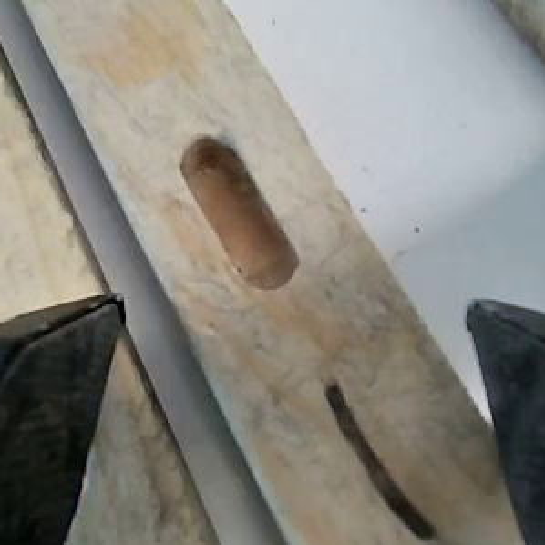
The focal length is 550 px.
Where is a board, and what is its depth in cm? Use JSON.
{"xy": [365, 442], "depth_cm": 9.0}
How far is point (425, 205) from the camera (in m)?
0.121
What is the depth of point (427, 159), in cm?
12.4
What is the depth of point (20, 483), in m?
0.067
